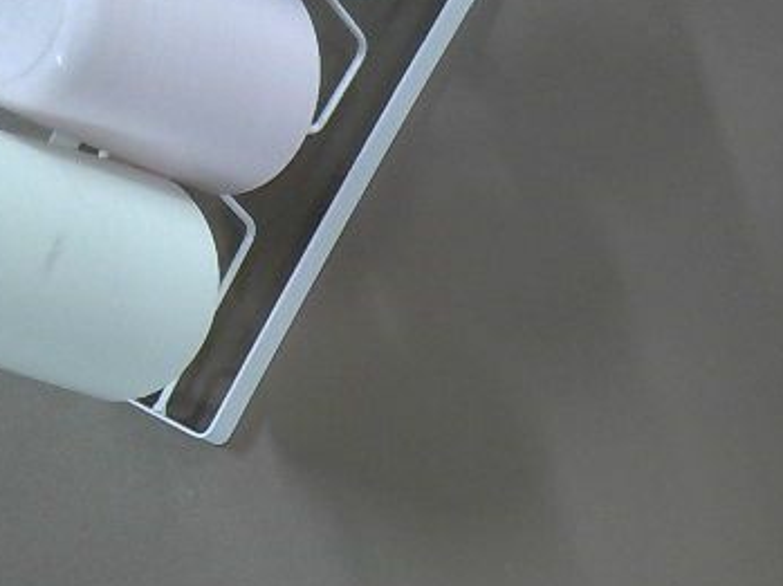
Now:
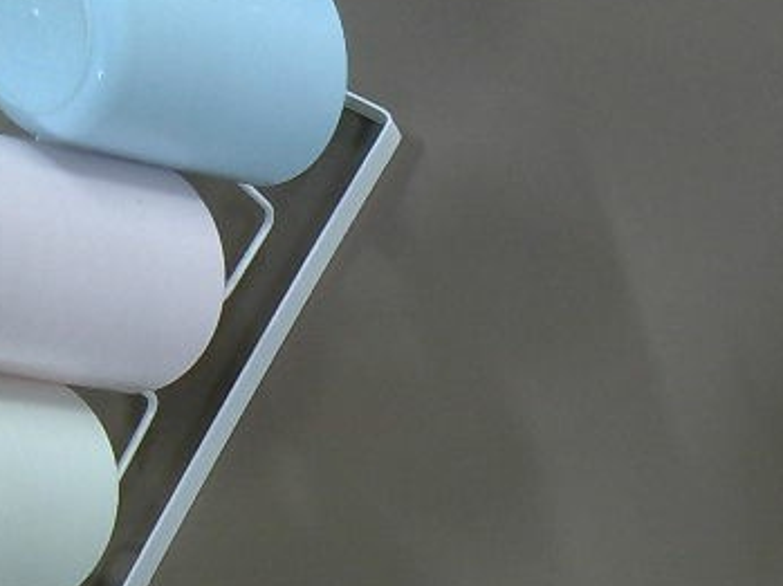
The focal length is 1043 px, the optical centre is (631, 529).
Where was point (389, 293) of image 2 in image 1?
[476, 123]
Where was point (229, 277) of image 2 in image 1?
[323, 110]
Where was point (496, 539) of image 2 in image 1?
[579, 362]
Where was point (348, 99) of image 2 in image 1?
out of view
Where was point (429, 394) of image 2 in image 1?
[515, 221]
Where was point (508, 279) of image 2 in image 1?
[593, 106]
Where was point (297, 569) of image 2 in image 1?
[386, 392]
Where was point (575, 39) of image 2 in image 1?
out of view
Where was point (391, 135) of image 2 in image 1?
out of view
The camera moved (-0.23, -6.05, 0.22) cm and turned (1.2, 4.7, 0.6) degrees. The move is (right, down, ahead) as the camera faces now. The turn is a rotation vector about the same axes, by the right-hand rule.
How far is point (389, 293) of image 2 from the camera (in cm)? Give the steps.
In image 1: (476, 123)
Lens distortion: small
With the camera's turn undone = (476, 123) rotated by (-1.2, -4.7, -0.6) degrees = (385, 144)
Disparity in y = 144 - 293 = -149 px
Pixels from centre = 144 - 529 = -385 px
Depth = (focal length · move down - pixels from centre · move ahead) / disparity = (1043 · (-6.05) - (-385) · 0.22) / (-149) = (-6310.15 - (-84.7)) / (-149) = -6225.45 / (-149) = 41.8 cm
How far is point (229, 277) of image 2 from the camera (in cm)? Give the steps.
In image 1: (323, 110)
Lens distortion: small
With the camera's turn undone = (323, 110) rotated by (-1.2, -4.7, -0.6) degrees = (226, 127)
Disparity in y = 127 - 277 = -150 px
Pixels from centre = 127 - 529 = -402 px
Depth = (focal length · move down - pixels from centre · move ahead) / disparity = (1043 · (-6.05) - (-402) · 0.22) / (-150) = (-6310.15 - (-88.44)) / (-150) = -6221.71 / (-150) = 41.5 cm
